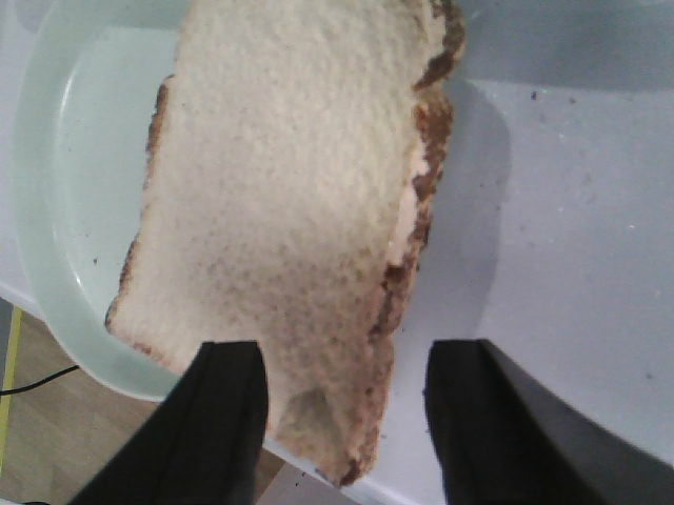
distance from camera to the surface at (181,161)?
171 mm
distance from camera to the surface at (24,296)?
292 mm
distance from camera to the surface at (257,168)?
154 mm
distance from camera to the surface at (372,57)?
133 mm
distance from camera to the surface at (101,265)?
246 mm
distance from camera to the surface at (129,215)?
236 mm
